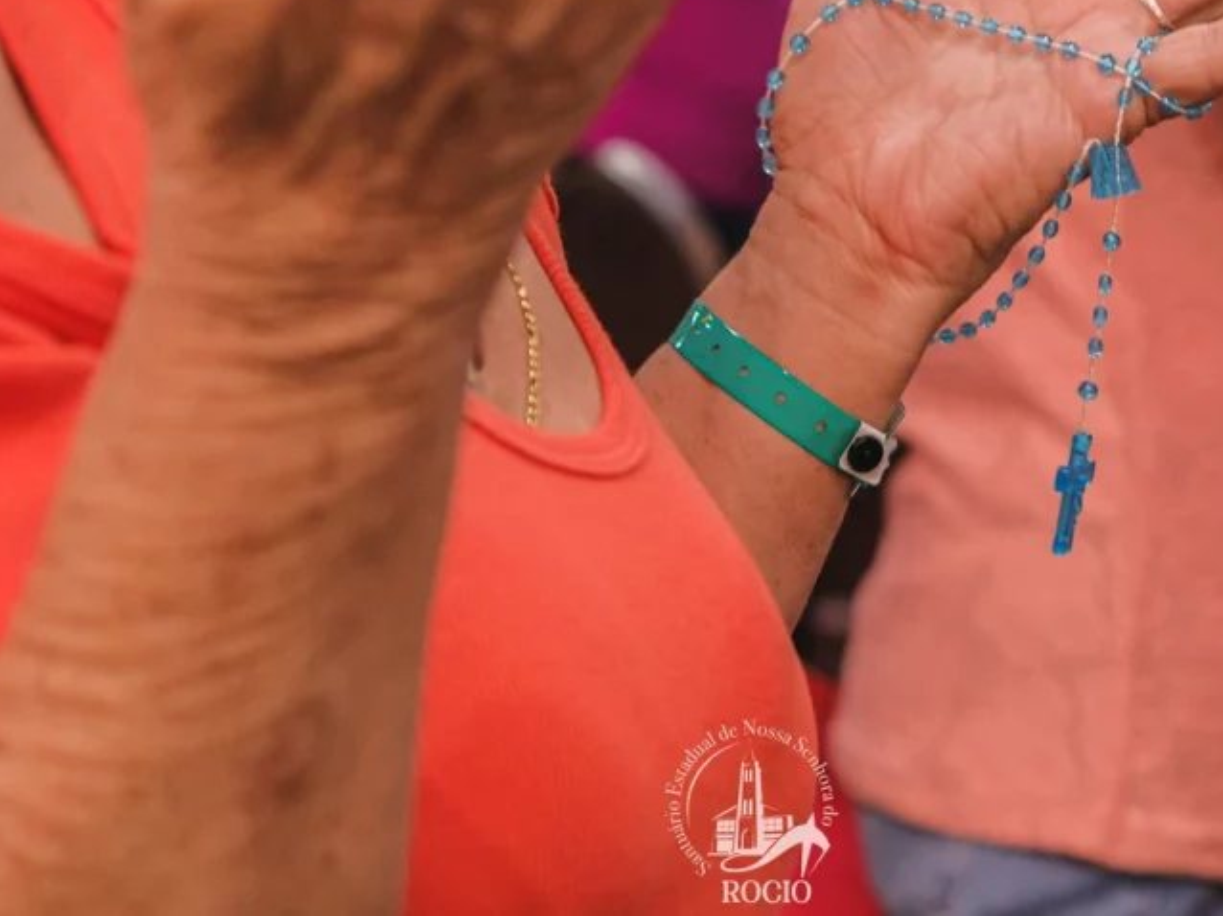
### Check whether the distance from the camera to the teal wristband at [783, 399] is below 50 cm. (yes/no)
No

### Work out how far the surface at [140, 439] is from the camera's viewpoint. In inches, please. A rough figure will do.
Maybe 20 in.

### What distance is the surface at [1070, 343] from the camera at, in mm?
836 mm.

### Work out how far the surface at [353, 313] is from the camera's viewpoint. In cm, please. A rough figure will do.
Estimated at 52 cm.

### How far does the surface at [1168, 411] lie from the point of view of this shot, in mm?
That's 849 mm.

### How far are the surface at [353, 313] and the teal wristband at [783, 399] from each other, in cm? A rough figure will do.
Best guess: 21 cm.

